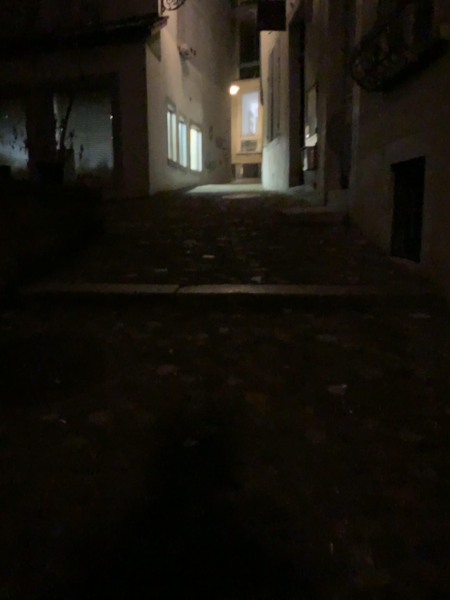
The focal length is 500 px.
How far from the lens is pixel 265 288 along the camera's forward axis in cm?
338

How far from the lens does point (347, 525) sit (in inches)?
62.0

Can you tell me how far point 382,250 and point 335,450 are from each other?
272 cm

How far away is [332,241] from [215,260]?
1226 mm

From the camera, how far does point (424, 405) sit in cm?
215

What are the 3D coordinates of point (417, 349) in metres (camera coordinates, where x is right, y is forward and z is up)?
(1.00, 2.62, -0.29)

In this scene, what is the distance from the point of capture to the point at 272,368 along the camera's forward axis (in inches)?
97.3

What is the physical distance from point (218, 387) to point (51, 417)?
0.73 m

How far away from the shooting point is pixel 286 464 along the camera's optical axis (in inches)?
72.8

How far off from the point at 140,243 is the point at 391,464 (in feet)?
10.5

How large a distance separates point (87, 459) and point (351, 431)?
3.37ft

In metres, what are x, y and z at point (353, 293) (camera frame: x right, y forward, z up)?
(0.84, 3.26, 0.00)

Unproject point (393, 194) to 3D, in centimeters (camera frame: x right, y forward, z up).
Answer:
(140, 414, 81)

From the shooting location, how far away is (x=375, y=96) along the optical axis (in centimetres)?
441

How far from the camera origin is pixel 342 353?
8.50 ft

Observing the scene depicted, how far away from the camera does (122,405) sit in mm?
2162

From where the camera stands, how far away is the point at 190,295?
3.27 m
